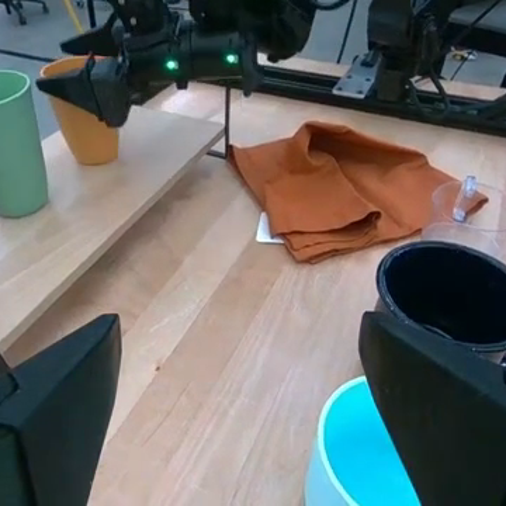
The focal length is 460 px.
Operator: Suppose the orange cup is to be moved into the mug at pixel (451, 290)'s column of the photo. Is the needed shift toward the left?
Robot: No
Operator: To close the horizontal gap between the mug and the gripper by moving only the gripper, should it be shifted right or left?
Robot: Right
Operator: Which vertical edge of the frame is the closest one to the orange cup, right or left?
Robot: Left
Operator: Trimming the image from the bottom edge upward, which of the mug or the orange cup stays visible longer?
Robot: The orange cup
